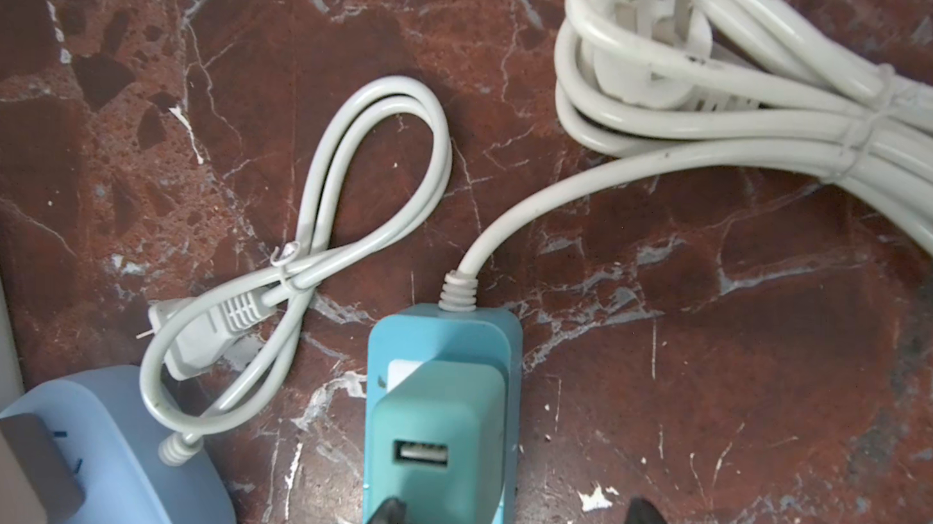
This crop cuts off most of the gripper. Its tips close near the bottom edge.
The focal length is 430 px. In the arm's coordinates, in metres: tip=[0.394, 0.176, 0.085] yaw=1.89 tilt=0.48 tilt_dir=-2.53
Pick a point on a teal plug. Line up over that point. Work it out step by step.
Teal plug: at (445, 410)
Spot straight below the gripper: (535, 407)
Offset right in the image ~ -0.016 m
Offset up in the image ~ 0.019 m
Image right, in the arm's axes = (cos(yaw), sin(yaw)) = (cos(1.89), sin(1.89)) = (-0.314, 0.949)
Image up, in the arm's axes = (-sin(yaw), cos(yaw)) = (-0.949, -0.314)
Move = offset right * image right + offset up * image up = -0.016 * (-0.314, 0.949) + 0.019 * (-0.949, -0.314) = (-0.013, -0.021) m
Target = tip + move = (0.394, 0.176) + (-0.013, -0.021) = (0.381, 0.155) m
Distance to move = sqrt((-0.013)**2 + (-0.021)**2) = 0.025 m
Lined up before moving (within 0.02 m)? 0.025 >= 0.02, so no
